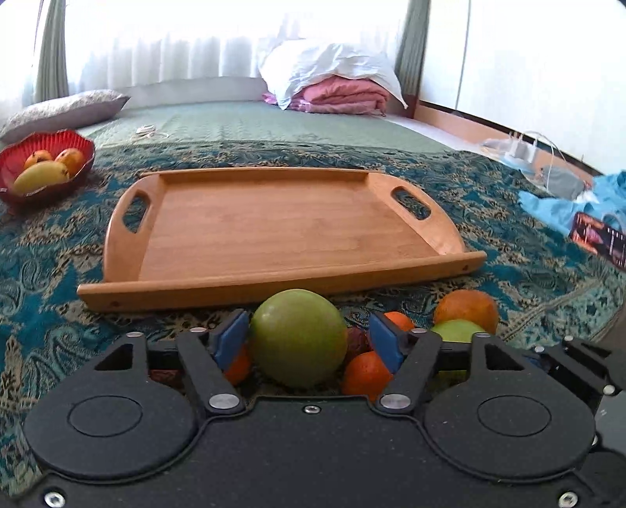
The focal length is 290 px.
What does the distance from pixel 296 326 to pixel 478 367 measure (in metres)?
0.086

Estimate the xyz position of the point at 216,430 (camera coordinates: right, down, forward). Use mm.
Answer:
(-20, 39, 50)

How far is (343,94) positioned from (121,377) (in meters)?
1.478

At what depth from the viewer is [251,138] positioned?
70.8cm

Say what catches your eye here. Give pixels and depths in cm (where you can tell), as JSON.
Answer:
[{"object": "red bowl", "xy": [74, 139], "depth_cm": 40.2}, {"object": "dark box", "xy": [599, 235]}, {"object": "empty wooden tray", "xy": [274, 227], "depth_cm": 31.0}, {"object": "green apple", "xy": [298, 338], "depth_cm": 13.3}]

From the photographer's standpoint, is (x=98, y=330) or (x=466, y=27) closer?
(x=98, y=330)

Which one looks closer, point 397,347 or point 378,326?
point 397,347

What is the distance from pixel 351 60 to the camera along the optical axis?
4.183 ft

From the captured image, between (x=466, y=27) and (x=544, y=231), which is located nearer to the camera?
(x=544, y=231)

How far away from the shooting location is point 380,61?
52.61 inches

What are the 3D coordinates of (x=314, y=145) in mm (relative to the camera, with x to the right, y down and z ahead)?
(6, -236, 662)

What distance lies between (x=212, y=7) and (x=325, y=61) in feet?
2.477

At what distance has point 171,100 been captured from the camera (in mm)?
1394

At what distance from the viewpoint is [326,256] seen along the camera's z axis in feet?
0.905

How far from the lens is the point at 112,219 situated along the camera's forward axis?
0.742ft

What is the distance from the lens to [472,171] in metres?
0.702

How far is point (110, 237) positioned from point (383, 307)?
242 mm

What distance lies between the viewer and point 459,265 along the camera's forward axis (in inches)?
10.51
